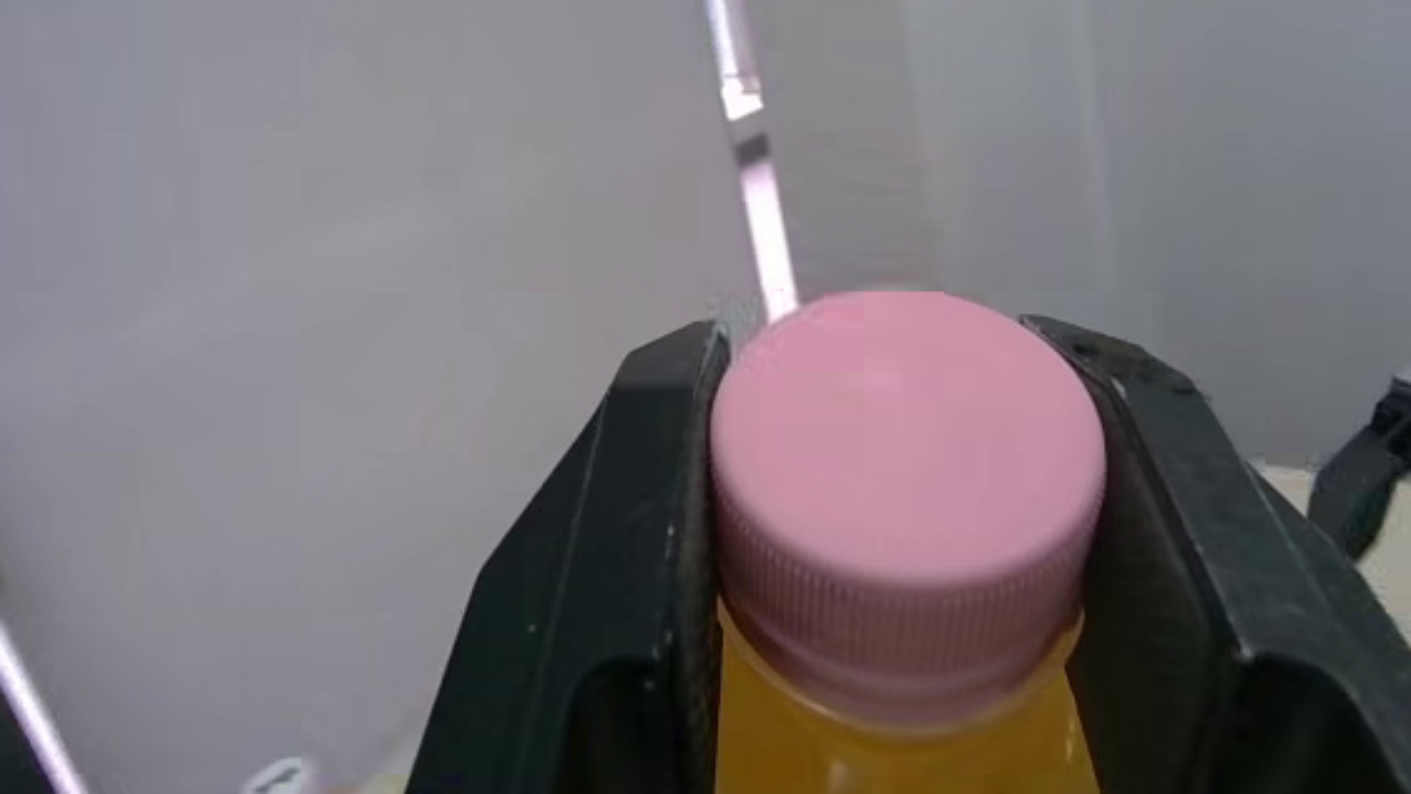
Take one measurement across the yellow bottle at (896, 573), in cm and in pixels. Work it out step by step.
Physical span ~ 2.7 cm
Opposite edges: (720, 576), (1079, 571)
Span in pixels = sqrt((1079 - 720)**2 + (576 - 571)**2) = 359 px
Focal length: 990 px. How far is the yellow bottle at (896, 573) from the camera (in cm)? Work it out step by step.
Depth = focal length * physical span / span in pixels = 990 * 2.7 / 359 = 7.4 cm
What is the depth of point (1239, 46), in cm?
84.5
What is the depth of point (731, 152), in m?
0.932
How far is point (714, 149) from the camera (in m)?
0.919
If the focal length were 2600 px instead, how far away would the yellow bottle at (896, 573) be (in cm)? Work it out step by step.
Depth = focal length * physical span / span in pixels = 2600 * 2.7 / 359 = 19.6 cm
